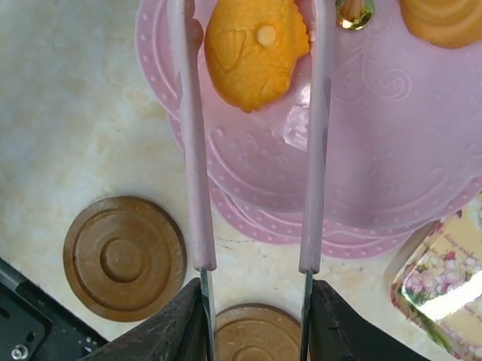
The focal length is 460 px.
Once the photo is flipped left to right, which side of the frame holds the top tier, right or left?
left
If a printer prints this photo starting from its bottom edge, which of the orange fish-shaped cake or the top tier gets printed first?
the top tier
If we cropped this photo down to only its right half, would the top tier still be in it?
yes
